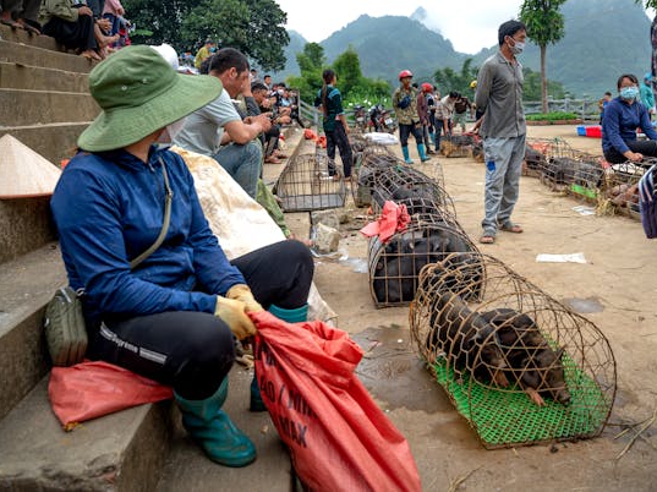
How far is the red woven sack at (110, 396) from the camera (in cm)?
172.1
